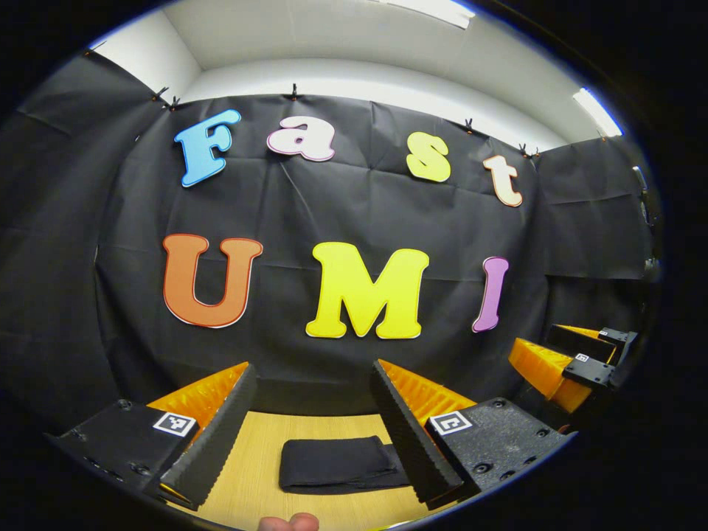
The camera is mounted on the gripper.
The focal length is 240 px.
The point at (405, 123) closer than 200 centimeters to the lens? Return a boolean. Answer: true
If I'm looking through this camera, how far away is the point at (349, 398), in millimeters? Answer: 589 millimeters
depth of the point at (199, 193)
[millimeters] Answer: 543 millimeters
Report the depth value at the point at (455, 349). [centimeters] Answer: 65.8 centimeters
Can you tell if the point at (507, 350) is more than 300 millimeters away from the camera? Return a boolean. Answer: true
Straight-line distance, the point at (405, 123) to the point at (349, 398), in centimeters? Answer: 103.5 centimeters
